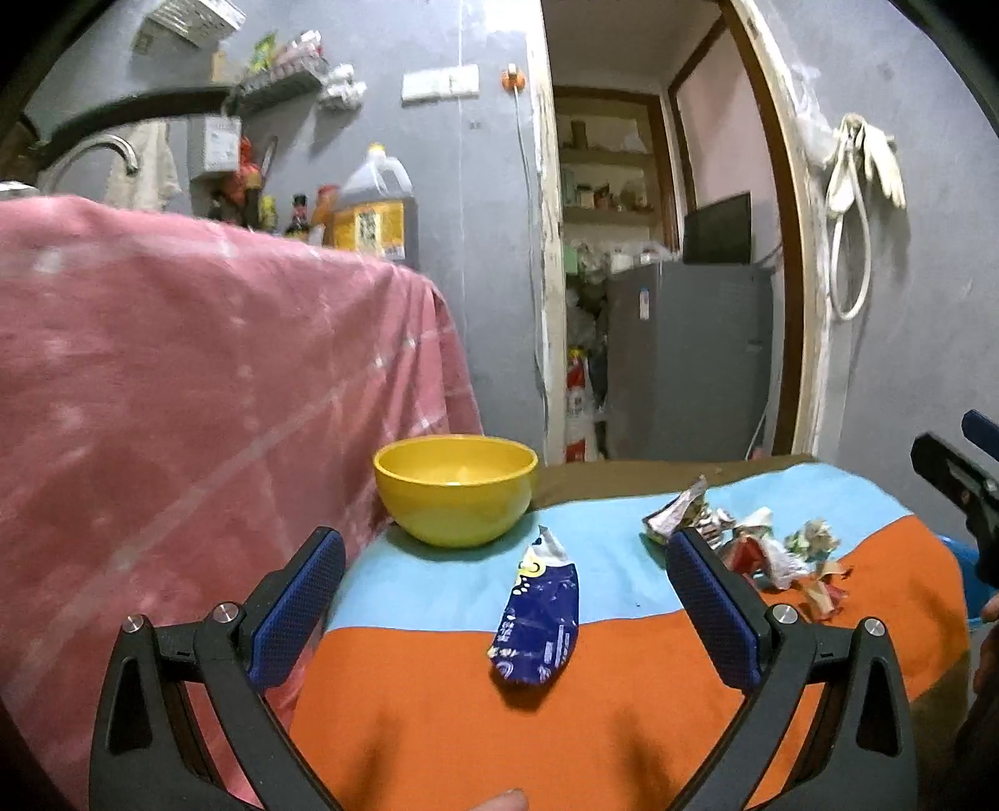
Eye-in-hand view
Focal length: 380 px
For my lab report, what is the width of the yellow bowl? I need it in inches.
About 4.6 inches
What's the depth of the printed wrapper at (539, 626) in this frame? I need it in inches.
About 7.1 inches
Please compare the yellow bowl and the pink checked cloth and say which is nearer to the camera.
The pink checked cloth
